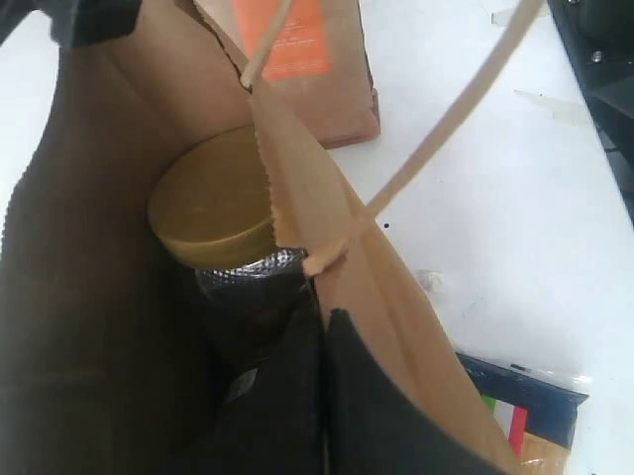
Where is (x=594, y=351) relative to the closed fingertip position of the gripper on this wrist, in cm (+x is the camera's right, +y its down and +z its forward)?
(19.5, 6.4, 22.7)

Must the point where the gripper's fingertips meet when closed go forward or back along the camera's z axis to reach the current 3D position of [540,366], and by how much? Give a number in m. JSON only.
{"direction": "forward", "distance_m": 0.233}

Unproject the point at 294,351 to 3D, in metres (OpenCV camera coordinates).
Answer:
(-0.004, 0.026, 0.093)

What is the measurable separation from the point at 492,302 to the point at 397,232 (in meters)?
0.10

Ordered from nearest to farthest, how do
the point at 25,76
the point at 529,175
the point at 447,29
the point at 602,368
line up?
1. the point at 602,368
2. the point at 529,175
3. the point at 447,29
4. the point at 25,76

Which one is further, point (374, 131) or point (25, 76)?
point (25, 76)

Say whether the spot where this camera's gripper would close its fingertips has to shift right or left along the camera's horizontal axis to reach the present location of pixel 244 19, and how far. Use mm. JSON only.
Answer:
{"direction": "left", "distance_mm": 56}

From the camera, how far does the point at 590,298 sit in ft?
1.18

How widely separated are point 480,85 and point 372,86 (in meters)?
0.10

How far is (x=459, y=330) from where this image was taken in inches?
15.00

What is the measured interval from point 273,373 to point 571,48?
0.46m

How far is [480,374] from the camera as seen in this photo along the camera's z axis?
349 mm

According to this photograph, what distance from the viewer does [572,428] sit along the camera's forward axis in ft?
1.08

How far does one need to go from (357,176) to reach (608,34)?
241 mm

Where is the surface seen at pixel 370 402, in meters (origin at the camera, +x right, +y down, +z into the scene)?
(0.009, 0.029, 0.077)

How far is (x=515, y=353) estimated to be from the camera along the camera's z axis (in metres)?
0.36

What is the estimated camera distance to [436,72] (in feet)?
1.58

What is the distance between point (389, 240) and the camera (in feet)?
1.40

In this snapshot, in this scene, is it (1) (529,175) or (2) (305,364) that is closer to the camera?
(2) (305,364)

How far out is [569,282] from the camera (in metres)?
0.37

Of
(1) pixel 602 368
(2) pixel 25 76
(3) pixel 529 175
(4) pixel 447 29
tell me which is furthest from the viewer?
(2) pixel 25 76

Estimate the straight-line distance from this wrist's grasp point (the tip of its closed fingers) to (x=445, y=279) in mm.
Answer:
299

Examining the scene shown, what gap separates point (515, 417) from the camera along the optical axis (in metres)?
0.33

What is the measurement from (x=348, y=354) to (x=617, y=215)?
366 millimetres

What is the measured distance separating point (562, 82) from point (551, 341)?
0.23m

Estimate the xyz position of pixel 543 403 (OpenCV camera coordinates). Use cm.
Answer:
(15.4, 12.7, 33.3)
